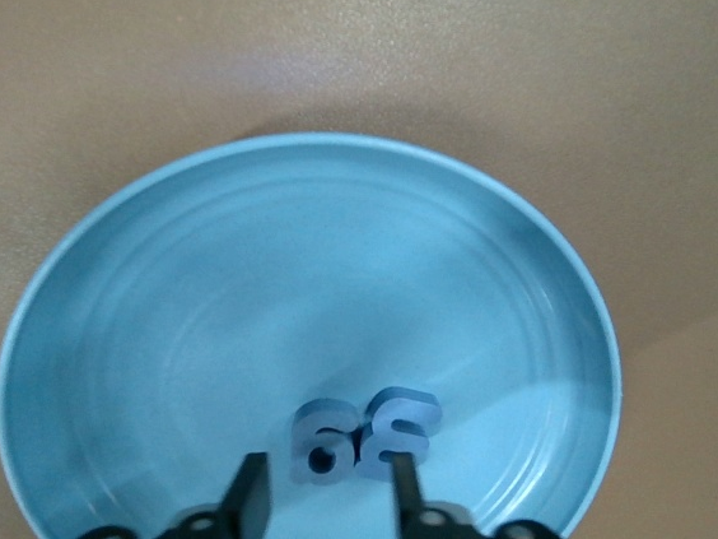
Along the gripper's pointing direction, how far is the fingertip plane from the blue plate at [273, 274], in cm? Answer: ~0.5 centimetres
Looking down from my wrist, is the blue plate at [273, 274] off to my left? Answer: yep
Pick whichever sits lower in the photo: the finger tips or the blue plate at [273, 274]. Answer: the finger tips
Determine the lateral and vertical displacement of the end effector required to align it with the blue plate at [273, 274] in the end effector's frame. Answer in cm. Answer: 1.8 centimetres to the left, 6.7 centimetres up
